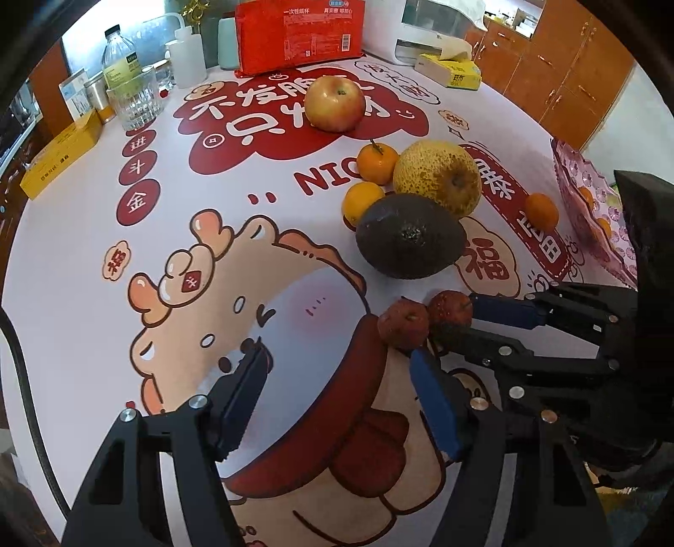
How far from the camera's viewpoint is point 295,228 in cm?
18.9

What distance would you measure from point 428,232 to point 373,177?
0.087 meters

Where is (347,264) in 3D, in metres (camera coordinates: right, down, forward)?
(0.009, -0.015, 0.181)

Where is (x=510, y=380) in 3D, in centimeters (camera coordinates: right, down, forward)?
(7.9, 4.3, 9.1)

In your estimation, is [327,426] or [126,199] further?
[126,199]

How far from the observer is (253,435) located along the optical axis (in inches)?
5.04

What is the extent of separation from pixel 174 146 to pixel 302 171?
0.553ft

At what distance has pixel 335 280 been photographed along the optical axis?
0.175m

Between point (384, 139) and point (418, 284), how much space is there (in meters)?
0.180

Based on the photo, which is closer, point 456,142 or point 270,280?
point 270,280

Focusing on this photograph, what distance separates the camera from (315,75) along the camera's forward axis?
33.1cm

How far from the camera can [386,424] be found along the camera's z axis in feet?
0.454

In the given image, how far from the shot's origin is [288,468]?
12.2cm

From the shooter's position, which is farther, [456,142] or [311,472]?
[456,142]

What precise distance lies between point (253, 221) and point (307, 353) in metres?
0.108

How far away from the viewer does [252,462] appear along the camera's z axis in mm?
121

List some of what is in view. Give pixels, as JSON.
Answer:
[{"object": "pink dish", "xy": [590, 185]}]

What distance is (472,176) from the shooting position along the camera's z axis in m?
0.156
